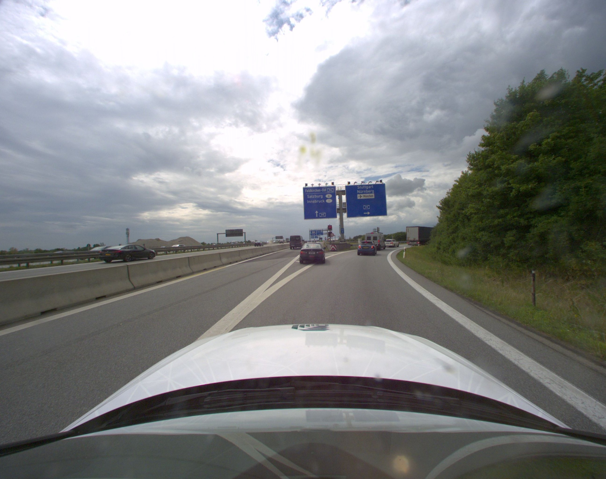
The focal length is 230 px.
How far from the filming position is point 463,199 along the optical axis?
1554 centimetres

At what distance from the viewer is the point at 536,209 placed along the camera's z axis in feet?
30.4

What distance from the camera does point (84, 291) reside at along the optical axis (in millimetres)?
5973

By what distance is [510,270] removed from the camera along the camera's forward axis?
9.52m

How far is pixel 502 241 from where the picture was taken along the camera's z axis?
10.8m

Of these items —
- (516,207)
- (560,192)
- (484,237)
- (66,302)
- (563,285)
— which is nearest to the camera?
(66,302)

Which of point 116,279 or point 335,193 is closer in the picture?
point 116,279

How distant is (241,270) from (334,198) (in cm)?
3019

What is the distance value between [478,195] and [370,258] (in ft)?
28.1

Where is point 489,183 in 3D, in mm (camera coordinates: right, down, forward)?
(9282, -2754, 11516)

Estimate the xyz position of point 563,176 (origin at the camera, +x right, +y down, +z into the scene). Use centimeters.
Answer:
(991, -235, 878)

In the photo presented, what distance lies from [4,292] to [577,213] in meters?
15.9

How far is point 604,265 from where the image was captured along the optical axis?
705 centimetres

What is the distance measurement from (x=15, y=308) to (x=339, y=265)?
39.2ft

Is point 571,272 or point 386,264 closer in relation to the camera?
point 571,272

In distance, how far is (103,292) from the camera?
6.43 metres

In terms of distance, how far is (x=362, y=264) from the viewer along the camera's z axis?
13912 mm

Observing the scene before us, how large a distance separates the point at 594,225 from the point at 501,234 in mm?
3425

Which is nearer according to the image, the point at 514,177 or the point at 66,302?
the point at 66,302

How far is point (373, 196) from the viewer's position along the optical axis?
39.4 m

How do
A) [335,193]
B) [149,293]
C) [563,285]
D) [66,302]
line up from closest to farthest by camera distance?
[66,302]
[149,293]
[563,285]
[335,193]

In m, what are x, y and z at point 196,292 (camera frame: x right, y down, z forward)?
(-3.37, 1.63, 6.91)

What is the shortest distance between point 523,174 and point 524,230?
2688mm
